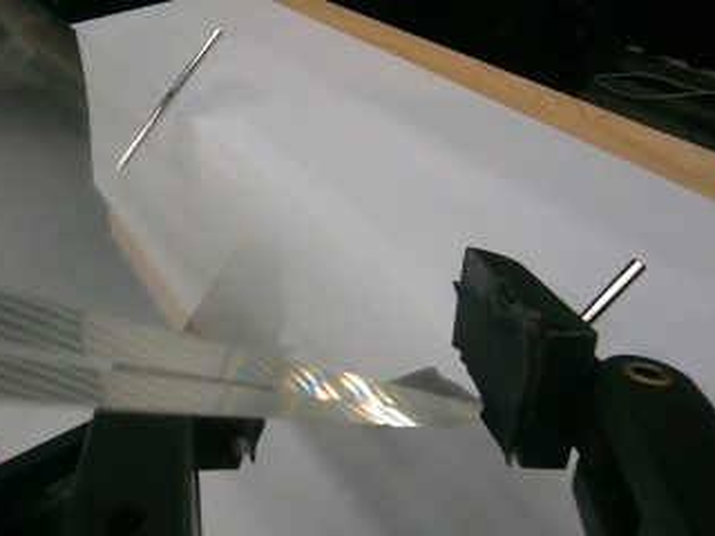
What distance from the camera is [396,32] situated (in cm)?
52.5

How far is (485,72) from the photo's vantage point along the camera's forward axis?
463mm

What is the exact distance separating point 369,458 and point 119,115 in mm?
319

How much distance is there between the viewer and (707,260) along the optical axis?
263 millimetres

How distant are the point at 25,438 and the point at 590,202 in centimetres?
30.7

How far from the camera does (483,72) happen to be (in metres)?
0.463

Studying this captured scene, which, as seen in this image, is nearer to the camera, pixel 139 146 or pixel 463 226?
pixel 463 226

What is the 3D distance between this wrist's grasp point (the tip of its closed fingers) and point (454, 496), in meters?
0.101

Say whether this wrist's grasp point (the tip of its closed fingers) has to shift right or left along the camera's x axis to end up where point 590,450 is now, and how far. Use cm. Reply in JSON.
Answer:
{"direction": "right", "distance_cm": 3.4}

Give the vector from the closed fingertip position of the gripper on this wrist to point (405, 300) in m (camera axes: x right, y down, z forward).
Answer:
(0.023, 0.009, 0.123)

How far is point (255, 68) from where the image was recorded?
0.417 meters

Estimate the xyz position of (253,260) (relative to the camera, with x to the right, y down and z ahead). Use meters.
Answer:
(-0.055, -0.004, 0.251)

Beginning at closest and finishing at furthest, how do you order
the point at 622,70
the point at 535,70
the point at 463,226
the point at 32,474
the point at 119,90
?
the point at 32,474, the point at 463,226, the point at 119,90, the point at 535,70, the point at 622,70

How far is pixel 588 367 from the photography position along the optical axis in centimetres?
7.4

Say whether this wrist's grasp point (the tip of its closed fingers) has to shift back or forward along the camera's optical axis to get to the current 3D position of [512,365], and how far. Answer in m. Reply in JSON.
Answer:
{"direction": "back", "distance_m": 0.033}

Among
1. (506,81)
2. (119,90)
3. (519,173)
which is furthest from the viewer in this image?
(506,81)

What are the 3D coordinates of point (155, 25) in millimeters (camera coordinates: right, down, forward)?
(-211, -254, 489)

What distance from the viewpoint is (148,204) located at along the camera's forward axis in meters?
0.282

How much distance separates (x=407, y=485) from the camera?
0.174 m

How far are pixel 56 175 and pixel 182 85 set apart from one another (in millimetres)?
138

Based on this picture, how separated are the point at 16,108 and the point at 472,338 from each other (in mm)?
419

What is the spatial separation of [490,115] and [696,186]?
142 mm

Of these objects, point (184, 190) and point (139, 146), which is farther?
point (139, 146)

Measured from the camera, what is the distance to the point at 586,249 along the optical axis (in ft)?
0.869

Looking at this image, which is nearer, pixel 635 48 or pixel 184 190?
pixel 184 190

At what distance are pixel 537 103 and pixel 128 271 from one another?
1.146ft

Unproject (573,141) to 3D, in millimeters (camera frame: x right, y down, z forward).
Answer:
(145, -85, 340)
